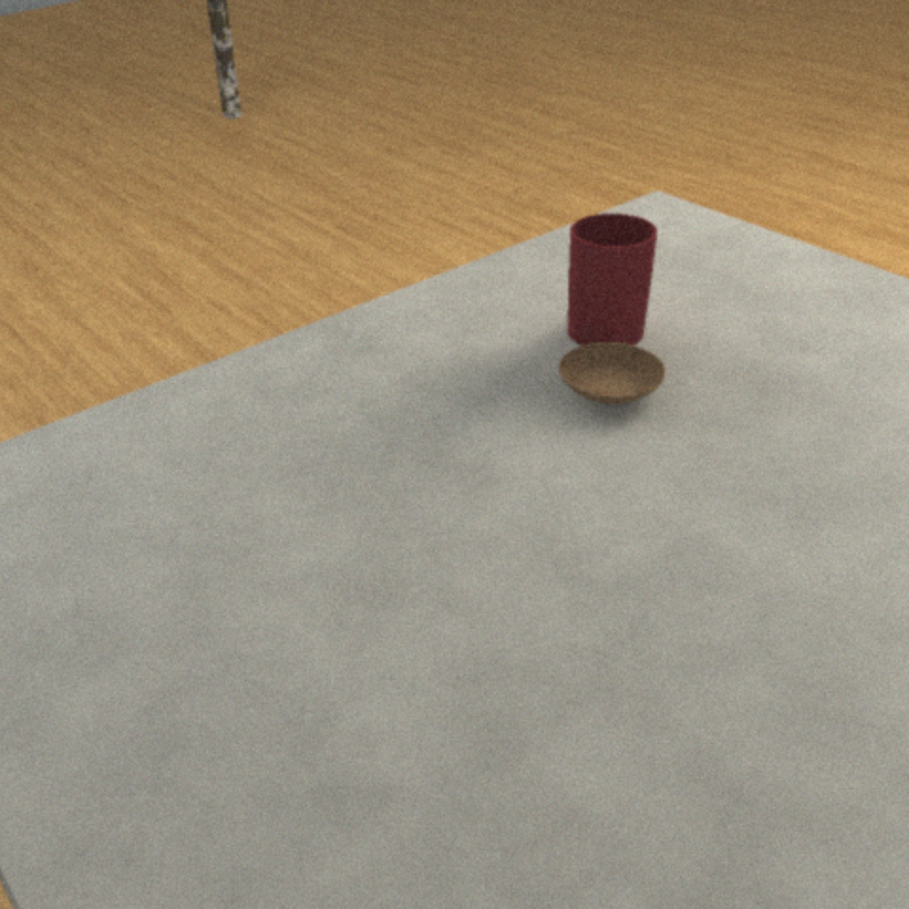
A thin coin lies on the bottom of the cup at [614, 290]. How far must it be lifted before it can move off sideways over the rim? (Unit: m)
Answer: 0.08 m.
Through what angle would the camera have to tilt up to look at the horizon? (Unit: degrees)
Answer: 35 degrees.
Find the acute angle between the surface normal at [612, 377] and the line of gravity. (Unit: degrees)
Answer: 0 degrees.
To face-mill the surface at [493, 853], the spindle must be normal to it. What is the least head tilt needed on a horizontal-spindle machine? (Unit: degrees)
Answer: 90 degrees.
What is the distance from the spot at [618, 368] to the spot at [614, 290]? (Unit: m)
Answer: 0.06 m.
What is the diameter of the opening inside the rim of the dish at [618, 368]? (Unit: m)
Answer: 0.07 m.
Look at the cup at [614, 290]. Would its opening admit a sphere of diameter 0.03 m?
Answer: Yes.
